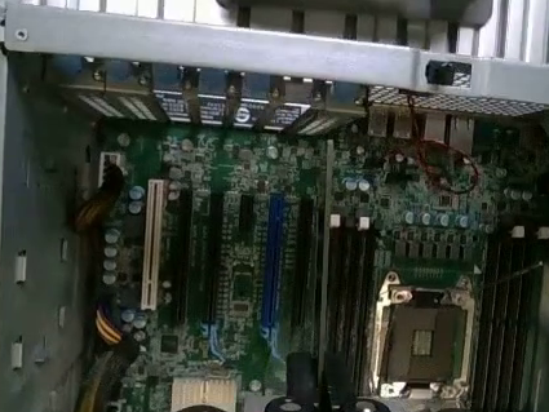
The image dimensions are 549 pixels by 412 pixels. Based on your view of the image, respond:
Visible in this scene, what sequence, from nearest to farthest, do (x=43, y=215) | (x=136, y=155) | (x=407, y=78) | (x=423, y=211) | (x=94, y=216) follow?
1. (x=407, y=78)
2. (x=43, y=215)
3. (x=94, y=216)
4. (x=136, y=155)
5. (x=423, y=211)

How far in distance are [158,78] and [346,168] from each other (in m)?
0.17

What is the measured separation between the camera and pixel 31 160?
9.07 inches

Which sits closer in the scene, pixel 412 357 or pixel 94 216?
pixel 94 216

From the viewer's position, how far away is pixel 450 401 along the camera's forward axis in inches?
15.00

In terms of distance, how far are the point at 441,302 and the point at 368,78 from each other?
22.7 centimetres

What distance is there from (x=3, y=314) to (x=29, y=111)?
0.09 metres

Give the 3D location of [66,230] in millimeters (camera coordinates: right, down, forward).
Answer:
(-120, 14, 293)

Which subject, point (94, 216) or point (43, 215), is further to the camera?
point (94, 216)

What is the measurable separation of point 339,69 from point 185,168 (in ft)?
0.57

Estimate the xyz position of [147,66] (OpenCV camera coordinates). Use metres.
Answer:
(-0.056, -0.062, 0.229)

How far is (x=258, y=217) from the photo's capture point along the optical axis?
360 millimetres

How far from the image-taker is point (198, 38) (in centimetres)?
20.0

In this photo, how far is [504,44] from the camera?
0.40 metres

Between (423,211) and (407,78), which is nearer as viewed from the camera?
(407,78)

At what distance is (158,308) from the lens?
35.3cm

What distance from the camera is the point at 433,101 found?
0.871 ft

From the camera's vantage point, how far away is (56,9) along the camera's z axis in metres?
0.19

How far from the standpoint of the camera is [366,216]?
1.184 feet

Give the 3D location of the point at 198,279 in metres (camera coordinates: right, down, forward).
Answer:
(-0.053, 0.052, 0.356)

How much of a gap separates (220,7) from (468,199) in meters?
0.23

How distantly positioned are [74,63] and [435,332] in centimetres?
30.4

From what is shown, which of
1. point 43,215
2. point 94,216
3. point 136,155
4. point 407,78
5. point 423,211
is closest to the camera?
point 407,78
